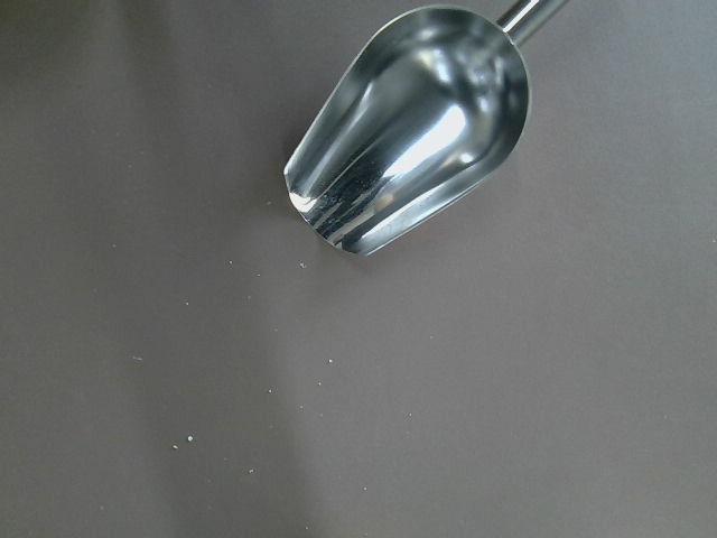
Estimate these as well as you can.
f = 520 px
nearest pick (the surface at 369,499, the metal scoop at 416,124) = the metal scoop at 416,124
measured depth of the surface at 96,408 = 32.5 cm
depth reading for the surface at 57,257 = 31.7 cm
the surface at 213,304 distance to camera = 32.0 cm
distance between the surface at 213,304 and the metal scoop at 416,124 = 16.2 cm
